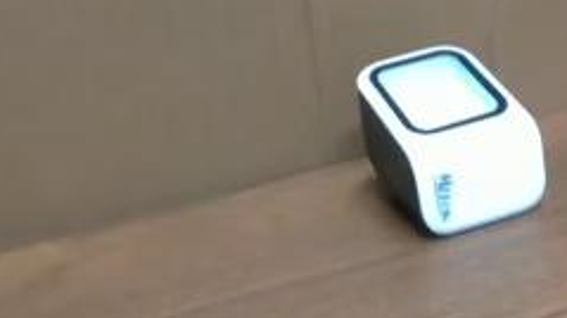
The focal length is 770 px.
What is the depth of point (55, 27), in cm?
57.2
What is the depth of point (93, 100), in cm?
60.1
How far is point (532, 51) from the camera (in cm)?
63.9
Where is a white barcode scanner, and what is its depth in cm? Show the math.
Position in the image: (449, 131)
Endpoints: (373, 161), (527, 113)
Span in the image = √((527 − 373)² + (161 − 113)²) = 161 px
Real span ≈ 10.6 cm
Depth = focal length × real span / span in the image = 770 × 10.6 / 161 = 50.7 cm
